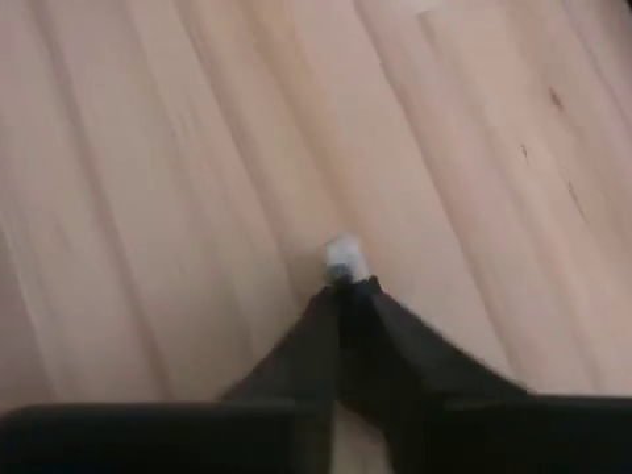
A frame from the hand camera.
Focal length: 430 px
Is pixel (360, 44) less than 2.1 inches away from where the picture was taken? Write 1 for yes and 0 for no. 0
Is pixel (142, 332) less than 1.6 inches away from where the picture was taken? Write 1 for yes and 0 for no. 0
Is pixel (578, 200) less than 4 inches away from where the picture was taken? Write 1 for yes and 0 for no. 0
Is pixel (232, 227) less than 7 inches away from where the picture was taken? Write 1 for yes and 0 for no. 1
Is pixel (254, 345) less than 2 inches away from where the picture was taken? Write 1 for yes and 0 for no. 0
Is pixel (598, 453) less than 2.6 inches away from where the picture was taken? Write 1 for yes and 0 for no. 1
